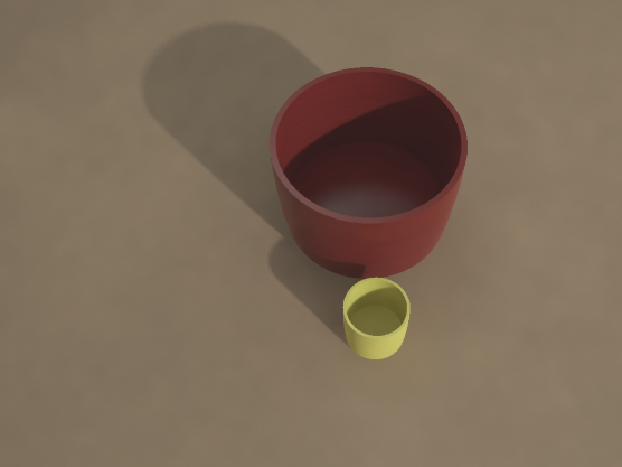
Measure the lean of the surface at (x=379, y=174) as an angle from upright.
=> 90 deg
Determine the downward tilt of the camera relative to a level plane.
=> 59 deg
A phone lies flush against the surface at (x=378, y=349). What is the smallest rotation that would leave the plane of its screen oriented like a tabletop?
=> 88 deg
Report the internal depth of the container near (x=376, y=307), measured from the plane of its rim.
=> 3 cm
